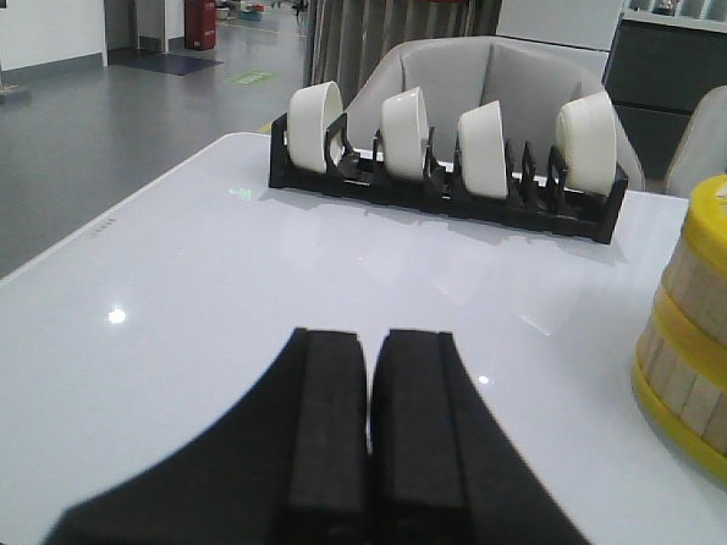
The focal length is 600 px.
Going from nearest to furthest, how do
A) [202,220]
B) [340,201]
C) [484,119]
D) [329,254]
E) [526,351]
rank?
1. [526,351]
2. [329,254]
3. [202,220]
4. [484,119]
5. [340,201]

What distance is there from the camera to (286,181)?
0.711 meters

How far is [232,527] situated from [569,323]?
488 millimetres

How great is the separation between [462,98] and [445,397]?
0.972 metres

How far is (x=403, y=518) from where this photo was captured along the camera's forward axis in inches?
2.79

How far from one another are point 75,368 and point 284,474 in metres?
0.365

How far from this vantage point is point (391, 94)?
964 millimetres

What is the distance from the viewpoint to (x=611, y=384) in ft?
1.442

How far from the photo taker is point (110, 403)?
14.41 inches

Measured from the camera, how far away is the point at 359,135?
93.3 cm

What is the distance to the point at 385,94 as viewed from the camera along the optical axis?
3.151 feet

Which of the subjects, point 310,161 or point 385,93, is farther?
point 385,93

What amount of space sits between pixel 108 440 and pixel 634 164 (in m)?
0.819

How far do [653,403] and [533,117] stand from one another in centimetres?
66.8

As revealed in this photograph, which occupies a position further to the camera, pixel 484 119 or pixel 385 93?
pixel 385 93

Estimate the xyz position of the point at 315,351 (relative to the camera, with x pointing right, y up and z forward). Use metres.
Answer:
(-0.008, -0.013, 0.104)

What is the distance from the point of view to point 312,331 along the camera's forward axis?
0.115 metres

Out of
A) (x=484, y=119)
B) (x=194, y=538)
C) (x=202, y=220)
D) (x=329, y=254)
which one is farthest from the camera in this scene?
(x=484, y=119)

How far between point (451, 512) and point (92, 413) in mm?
337

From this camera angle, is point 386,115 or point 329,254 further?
point 386,115

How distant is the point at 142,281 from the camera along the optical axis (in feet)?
1.622

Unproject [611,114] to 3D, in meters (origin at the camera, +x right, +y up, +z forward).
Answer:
(0.265, 0.169, 0.632)

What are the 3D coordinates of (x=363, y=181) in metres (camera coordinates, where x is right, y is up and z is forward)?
(0.000, 0.110, 0.719)
